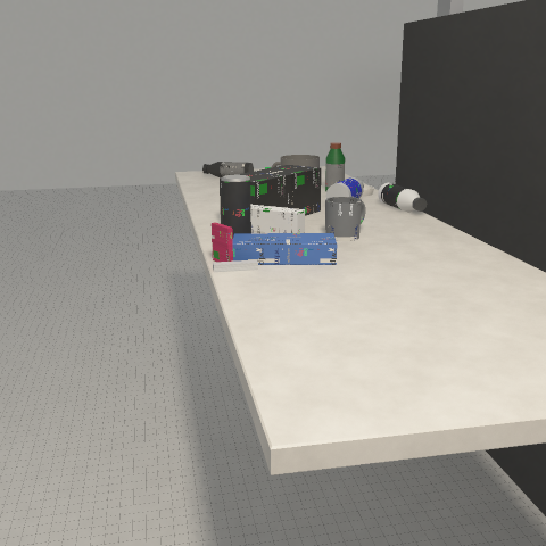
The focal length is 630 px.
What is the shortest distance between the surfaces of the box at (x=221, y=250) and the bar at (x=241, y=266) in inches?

about 0.3 inches

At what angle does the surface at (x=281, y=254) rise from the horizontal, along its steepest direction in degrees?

about 90°

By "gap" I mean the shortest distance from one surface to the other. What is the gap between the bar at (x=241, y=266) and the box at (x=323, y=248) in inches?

about 0.4 inches

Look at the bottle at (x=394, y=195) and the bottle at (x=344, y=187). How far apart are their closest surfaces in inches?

about 1.7 inches

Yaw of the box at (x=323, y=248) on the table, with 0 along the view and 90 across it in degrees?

about 89°

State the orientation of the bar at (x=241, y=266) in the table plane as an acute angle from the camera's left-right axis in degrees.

about 10°

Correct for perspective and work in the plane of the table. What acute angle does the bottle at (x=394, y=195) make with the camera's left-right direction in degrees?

about 71°

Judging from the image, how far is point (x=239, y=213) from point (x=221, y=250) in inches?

about 3.8 inches

